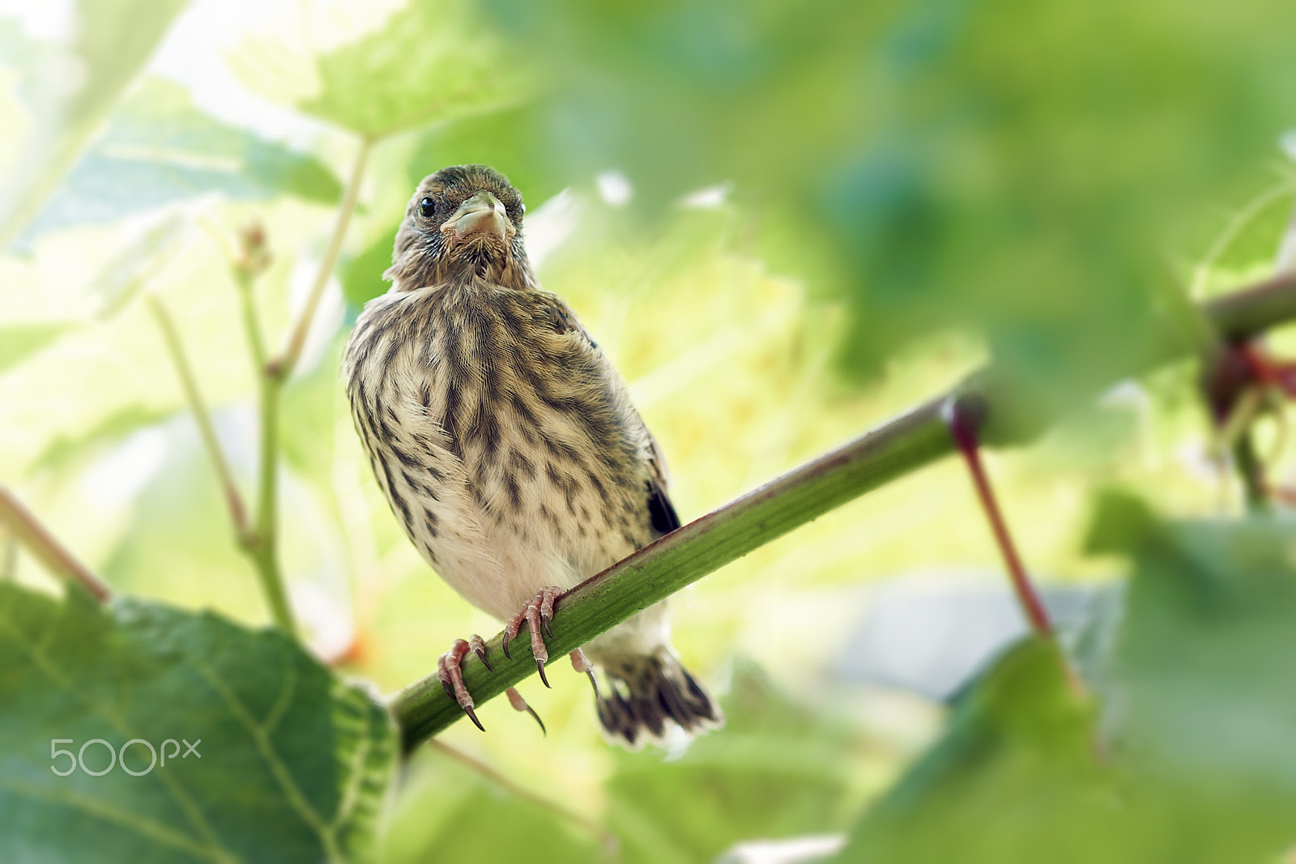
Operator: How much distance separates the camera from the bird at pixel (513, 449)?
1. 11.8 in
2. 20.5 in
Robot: 1.
